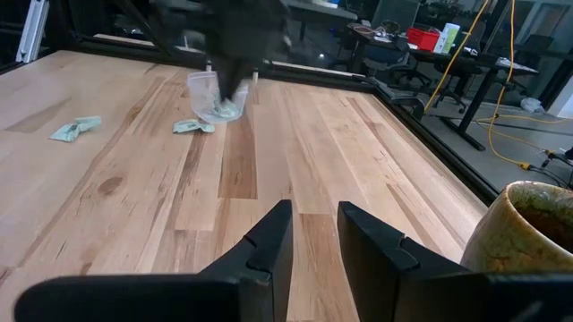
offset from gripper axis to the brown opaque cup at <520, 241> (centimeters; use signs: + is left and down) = [-13, 5]
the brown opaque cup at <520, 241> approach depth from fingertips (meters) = 0.05
